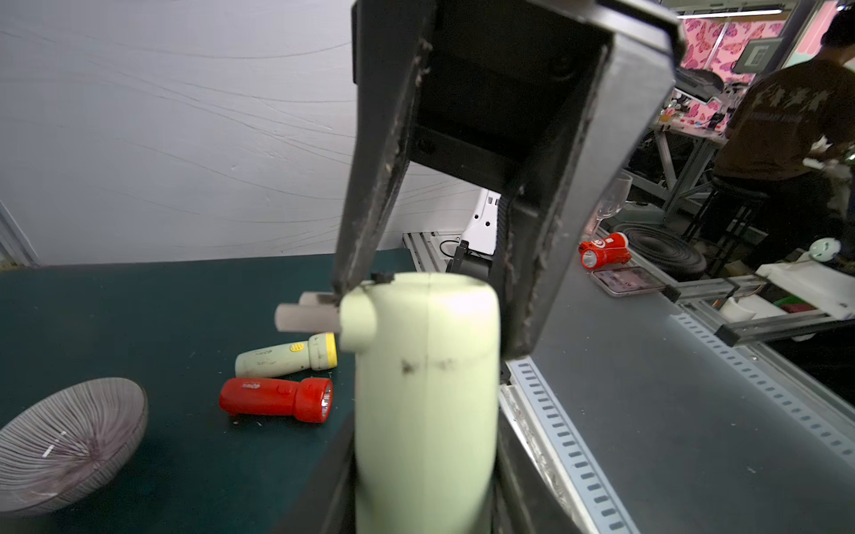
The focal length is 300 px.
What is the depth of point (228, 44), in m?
0.475
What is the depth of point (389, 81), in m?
0.078
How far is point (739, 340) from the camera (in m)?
0.522
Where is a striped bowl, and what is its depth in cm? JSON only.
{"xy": [67, 446], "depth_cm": 29.7}
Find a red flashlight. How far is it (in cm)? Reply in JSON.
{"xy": [247, 395], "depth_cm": 34.2}
